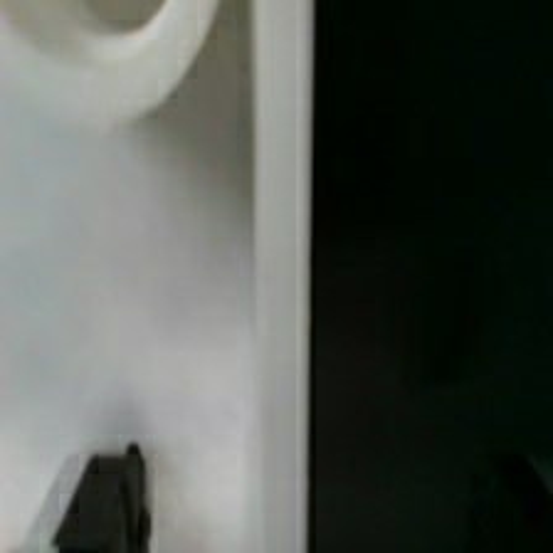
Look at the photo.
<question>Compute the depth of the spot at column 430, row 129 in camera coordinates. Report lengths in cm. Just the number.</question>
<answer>8.3</answer>
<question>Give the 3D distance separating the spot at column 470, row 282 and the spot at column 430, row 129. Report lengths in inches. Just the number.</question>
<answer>0.9</answer>
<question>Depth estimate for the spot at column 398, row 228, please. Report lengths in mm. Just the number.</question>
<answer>87</answer>
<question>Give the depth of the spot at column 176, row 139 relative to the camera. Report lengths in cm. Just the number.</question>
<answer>7.6</answer>
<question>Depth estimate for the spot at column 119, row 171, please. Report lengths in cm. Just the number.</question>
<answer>7.6</answer>
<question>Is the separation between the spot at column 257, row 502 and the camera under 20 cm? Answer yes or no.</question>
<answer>Yes.</answer>
